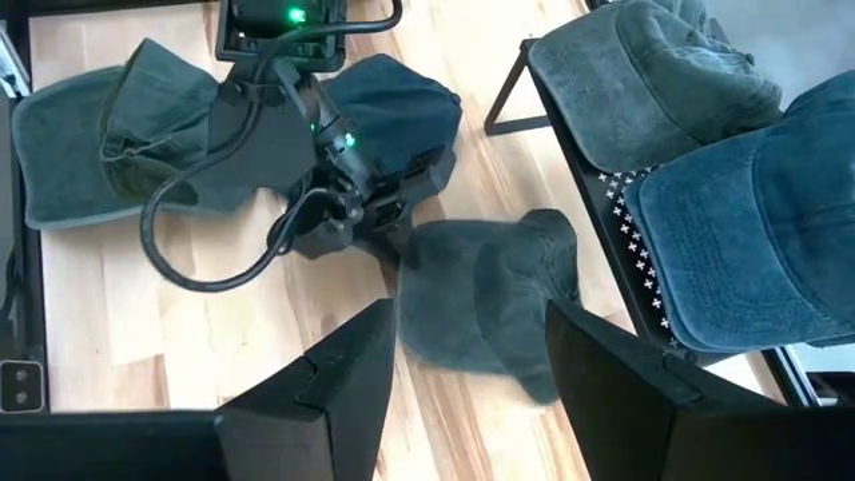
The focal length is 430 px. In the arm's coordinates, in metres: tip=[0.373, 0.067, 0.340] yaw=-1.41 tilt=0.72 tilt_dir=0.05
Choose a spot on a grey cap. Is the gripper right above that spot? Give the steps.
Grey cap: at (488, 294)
Spot straight below the gripper: (411, 381)
Offset right in the picture ~ 0.071 m
Offset up in the picture ~ 0.080 m
Picture right, in the arm's axes = (cos(yaw), sin(yaw)) = (cos(-1.41), sin(-1.41)) = (0.160, -0.987)
Picture up, in the arm's axes = (-sin(yaw), cos(yaw)) = (0.987, 0.160)
Move = offset right * picture right + offset up * picture up = 0.071 * (0.160, -0.987) + 0.080 * (0.987, 0.160) = (0.090, -0.057) m
Target = tip + move = (0.373, 0.067) + (0.090, -0.057) = (0.463, 0.010) m
Length of the move = sqrt(0.090**2 + (-0.057)**2) = 0.107 m
Lined up (within 0.02 m)? 0.107 >= 0.02, so no
